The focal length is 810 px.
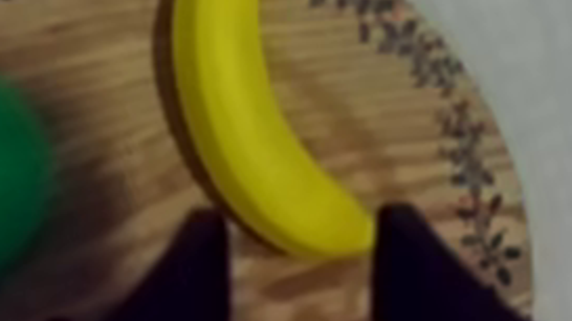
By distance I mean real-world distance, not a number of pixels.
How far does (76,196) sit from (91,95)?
0.04 metres

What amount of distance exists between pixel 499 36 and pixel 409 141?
74 mm

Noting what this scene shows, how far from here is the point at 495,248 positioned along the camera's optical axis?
352 millimetres

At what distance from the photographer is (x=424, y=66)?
1.143 feet

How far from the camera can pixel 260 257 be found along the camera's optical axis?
1.076 feet

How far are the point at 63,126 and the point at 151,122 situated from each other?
0.116 feet

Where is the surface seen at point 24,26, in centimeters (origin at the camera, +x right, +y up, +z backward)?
(-10.2, 5.1, -30.1)

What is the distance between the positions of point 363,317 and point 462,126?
9.4 centimetres

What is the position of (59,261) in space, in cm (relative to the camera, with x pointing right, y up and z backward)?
(-8.7, -4.0, -30.5)

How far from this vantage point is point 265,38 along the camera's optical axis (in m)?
0.33

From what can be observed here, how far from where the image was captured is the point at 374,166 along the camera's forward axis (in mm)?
341

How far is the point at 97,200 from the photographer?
311 mm

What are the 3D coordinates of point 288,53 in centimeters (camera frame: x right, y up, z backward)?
(0.1, 4.4, -33.4)

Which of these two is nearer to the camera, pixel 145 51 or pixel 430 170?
pixel 145 51

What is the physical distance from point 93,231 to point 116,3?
9.0 cm

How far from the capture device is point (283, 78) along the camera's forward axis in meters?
0.33

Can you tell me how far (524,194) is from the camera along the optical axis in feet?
1.20

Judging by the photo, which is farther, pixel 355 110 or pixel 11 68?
pixel 355 110

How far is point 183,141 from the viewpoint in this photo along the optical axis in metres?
0.32

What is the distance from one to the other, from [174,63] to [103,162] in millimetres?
51
